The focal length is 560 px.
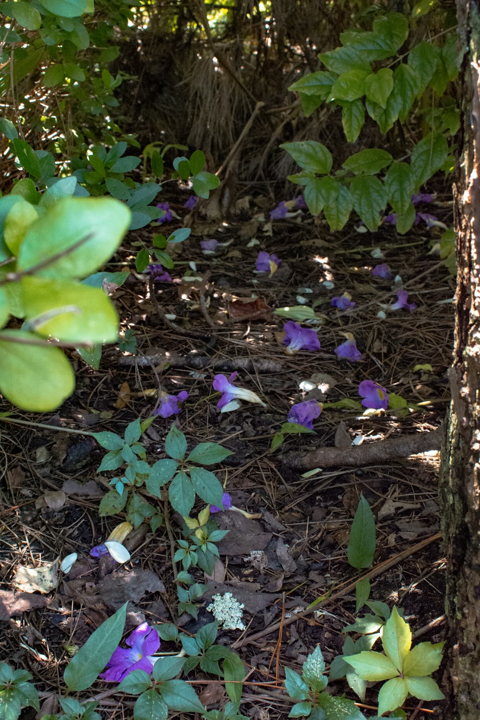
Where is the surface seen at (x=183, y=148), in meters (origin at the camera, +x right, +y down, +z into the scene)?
(-0.27, -1.01, 2.70)

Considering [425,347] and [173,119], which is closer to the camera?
[425,347]

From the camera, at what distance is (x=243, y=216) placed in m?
3.53

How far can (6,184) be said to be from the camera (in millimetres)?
2068

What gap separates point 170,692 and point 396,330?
1689 mm

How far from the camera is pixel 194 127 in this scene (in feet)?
12.1

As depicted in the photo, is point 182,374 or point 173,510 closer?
point 173,510

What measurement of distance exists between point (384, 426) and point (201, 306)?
35.6 inches

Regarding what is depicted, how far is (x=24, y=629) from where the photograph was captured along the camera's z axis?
1211 mm

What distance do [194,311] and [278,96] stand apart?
6.51 ft

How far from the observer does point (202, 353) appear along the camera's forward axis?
2.13 meters

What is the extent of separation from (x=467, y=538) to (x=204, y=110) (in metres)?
3.32

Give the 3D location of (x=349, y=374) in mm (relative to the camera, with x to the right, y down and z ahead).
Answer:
(403, 52, 2080)

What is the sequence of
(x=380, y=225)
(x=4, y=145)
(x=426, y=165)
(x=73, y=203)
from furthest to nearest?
(x=380, y=225) > (x=4, y=145) > (x=426, y=165) > (x=73, y=203)

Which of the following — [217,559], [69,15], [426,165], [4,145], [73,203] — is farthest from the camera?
[4,145]

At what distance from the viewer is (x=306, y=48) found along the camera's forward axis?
3.47 meters

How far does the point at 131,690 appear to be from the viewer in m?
1.04

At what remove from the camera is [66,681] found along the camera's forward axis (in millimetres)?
1053

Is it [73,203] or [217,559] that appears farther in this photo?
[217,559]

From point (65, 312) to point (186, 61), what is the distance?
3890 millimetres

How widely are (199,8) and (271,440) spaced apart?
2.90m

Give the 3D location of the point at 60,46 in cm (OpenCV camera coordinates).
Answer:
(-60, -104, 187)

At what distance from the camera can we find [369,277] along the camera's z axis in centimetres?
283
